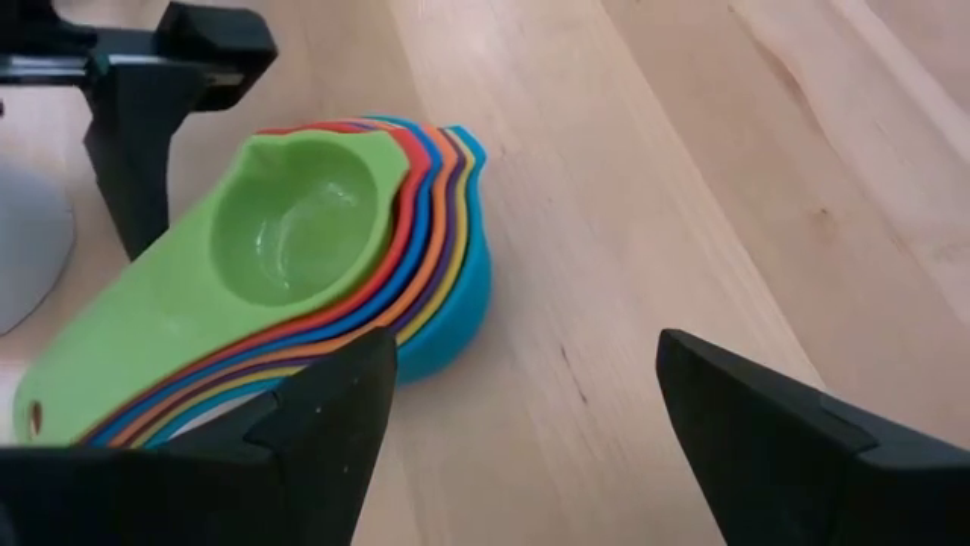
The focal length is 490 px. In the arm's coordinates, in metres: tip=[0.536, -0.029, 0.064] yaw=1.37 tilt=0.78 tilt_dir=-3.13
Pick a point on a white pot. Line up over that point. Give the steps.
White pot: pixel (35, 205)
Spot straight below the gripper: (555, 400)
Offset right in the image ≈ -0.227 m
Offset up in the image ≈ 0.088 m
Image right, in the arm's axes = (cos(yaw), sin(yaw)) = (cos(1.37), sin(1.37)) = (0.199, 0.980)
Image up, in the arm's axes = (-sin(yaw), cos(yaw)) = (-0.980, 0.199)
Move = offset right × image right + offset up × image up = -0.227 × (0.199, 0.980) + 0.088 × (-0.980, 0.199) = (-0.131, -0.205) m
Target = tip + move = (0.536, -0.029) + (-0.131, -0.205) = (0.405, -0.234) m
Distance to move = √((-0.131)² + (-0.205)²) = 0.243 m
Lined up to begin with (within 0.02 m)? 0.243 ≥ 0.02, so no
